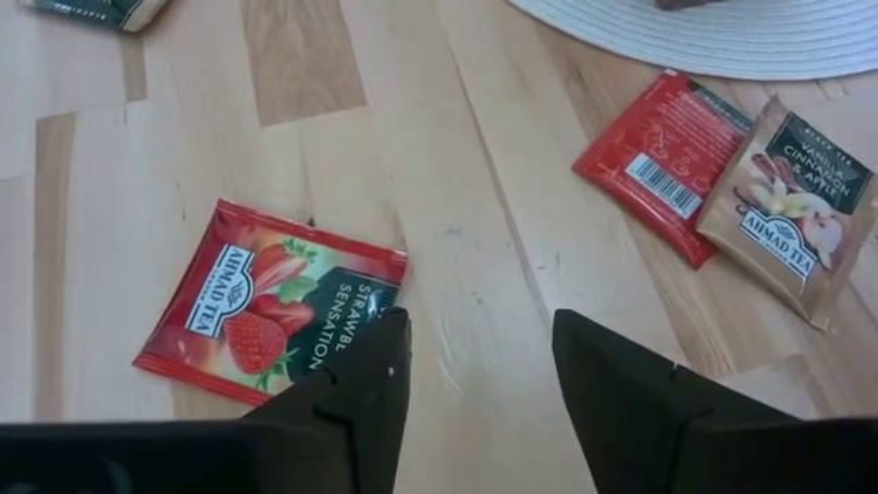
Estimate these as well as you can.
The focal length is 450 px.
A point further along the ray from the beige cinnamon sachet at <789, 206> past the red strawberry sachet at <268, 302> lies on which side of the red strawberry sachet at <268, 302>, right or left? -> left
If the wrist camera rolled 180 degrees about its lens axis, on which side of the red strawberry sachet at <268, 302> would the beige cinnamon sachet at <789, 206> appear, left or right? -> left
